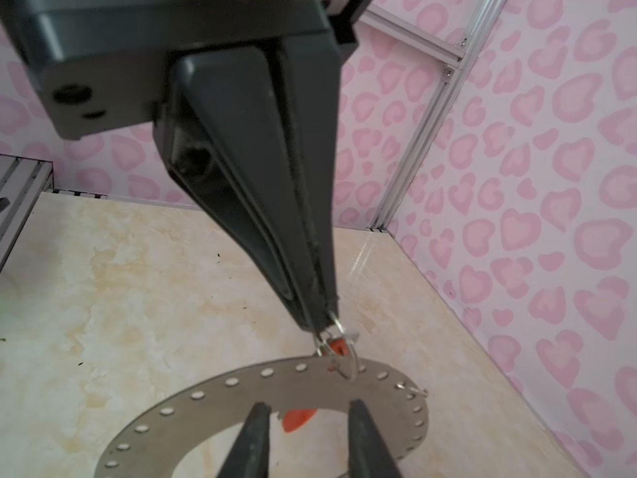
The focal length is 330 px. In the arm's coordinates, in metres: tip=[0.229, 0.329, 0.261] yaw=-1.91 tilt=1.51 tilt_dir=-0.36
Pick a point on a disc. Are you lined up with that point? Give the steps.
Disc: at (296, 384)
Going straight down, the gripper lands: below the picture
Gap right in the picture: about -0.001 m
Gap up in the picture: about 0.013 m
Picture right, in the arm's axes = (cos(yaw), sin(yaw)) = (cos(-1.91), sin(-1.91)) = (-0.333, -0.943)
Picture up, in the arm's axes = (-sin(yaw), cos(yaw)) = (0.943, -0.333)
Move = gap right * picture right + gap up * picture up = -0.001 * (-0.333, -0.943) + 0.013 * (0.943, -0.333) = (0.013, -0.003) m
Target = tip + move = (0.229, 0.329) + (0.013, -0.003) = (0.242, 0.326) m
Length of the move = sqrt(0.013^2 + (-0.003)^2) = 0.013 m
Lined up (within 0.02 m)? 0.013 < 0.02, so yes
